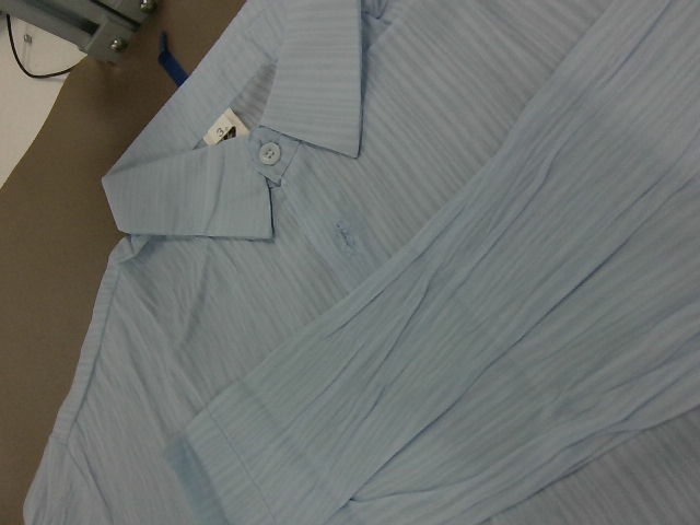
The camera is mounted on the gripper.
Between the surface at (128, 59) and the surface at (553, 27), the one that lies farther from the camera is the surface at (128, 59).
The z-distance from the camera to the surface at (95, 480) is 338 mm.
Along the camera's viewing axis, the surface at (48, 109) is 554 mm out.
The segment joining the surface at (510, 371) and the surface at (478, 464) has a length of 44 mm.
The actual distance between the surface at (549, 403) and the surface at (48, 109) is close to 584 mm.
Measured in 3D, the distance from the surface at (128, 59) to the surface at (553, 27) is 266 mm.
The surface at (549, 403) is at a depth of 210 mm.
